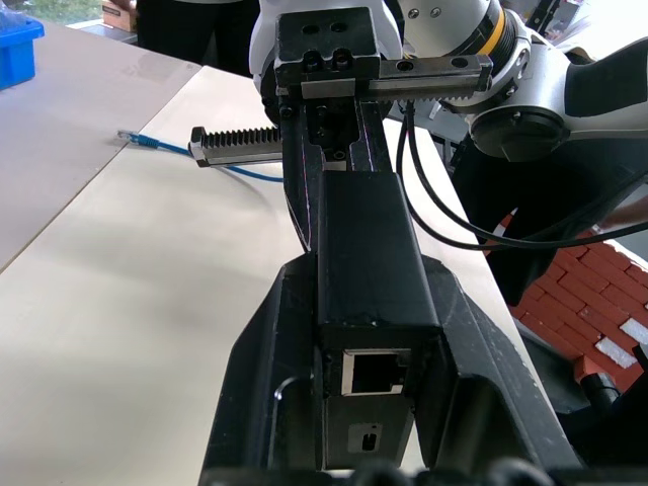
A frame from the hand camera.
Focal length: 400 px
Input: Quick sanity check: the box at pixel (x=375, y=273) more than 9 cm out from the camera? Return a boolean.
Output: False
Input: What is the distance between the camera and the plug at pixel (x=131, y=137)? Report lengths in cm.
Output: It's 40.6 cm away.
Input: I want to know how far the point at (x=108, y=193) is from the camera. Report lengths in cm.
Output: The depth is 33.7 cm.
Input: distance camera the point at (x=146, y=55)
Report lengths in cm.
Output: 60.2 cm.
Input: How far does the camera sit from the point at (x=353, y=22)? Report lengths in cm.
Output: Around 13.1 cm.
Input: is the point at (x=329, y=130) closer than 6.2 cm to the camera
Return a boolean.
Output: False
